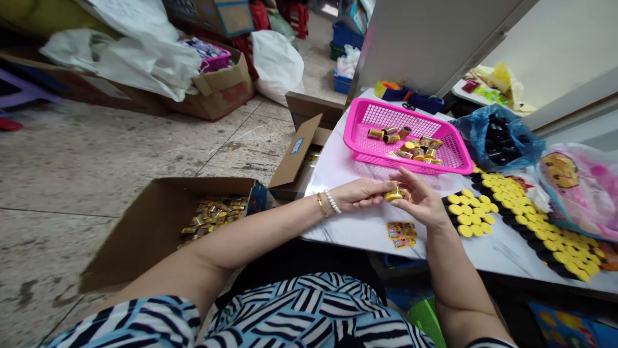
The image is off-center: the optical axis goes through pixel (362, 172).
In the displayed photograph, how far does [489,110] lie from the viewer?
1.665ft

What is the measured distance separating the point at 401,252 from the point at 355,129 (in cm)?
43.3

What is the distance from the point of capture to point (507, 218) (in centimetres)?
47.6

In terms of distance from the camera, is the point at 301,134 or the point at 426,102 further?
the point at 301,134

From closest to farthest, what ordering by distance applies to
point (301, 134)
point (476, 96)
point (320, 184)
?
1. point (320, 184)
2. point (301, 134)
3. point (476, 96)

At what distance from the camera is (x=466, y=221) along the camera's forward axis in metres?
0.365

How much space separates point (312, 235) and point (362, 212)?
11.2cm

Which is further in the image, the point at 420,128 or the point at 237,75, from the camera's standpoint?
the point at 237,75

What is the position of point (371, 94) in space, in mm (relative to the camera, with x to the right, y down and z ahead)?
(36, -422, 636)

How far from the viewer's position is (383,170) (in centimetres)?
42.1

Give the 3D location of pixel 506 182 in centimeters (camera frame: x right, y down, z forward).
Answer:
(47.0, 4.1, 50.8)

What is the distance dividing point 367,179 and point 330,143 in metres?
0.181

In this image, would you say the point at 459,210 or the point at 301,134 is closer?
the point at 459,210

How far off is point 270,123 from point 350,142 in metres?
1.260

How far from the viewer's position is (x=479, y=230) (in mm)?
362

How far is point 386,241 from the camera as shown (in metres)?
0.324

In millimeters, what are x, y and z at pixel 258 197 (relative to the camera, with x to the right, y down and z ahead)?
(-477, 152, 719)

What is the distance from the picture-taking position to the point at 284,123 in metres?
1.291

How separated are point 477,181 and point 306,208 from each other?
20.53 inches

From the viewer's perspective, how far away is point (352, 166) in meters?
0.401

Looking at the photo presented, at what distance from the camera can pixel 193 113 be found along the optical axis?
104.2 cm

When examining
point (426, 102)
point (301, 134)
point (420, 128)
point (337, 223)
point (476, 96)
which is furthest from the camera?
point (476, 96)

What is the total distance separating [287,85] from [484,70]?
1557 mm
